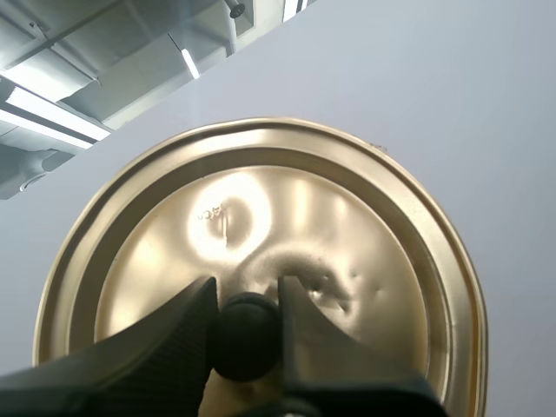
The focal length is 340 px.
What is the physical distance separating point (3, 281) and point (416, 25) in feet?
1.20

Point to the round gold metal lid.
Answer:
(356, 218)

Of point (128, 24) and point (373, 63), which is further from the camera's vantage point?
point (128, 24)

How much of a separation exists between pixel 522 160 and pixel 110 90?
102.6 cm

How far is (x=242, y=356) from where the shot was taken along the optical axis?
0.364ft

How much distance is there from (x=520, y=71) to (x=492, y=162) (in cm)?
8.1

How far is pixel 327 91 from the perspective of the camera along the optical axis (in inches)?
10.25

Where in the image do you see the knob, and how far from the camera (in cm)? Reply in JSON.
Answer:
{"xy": [248, 334], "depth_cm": 11.2}

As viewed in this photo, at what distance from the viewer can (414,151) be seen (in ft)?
0.80

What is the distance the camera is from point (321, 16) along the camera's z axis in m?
0.28

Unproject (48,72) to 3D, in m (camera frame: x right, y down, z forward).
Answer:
(-0.613, -0.351, 0.869)

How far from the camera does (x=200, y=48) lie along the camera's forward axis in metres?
0.94

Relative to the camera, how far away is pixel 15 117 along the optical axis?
26.69 inches

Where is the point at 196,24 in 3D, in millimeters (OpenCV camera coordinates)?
(-232, -485, 889)

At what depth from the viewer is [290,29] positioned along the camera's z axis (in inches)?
10.80

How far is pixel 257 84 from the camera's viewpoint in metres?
0.26

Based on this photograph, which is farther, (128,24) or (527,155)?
(128,24)

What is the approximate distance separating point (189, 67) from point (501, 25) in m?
0.85
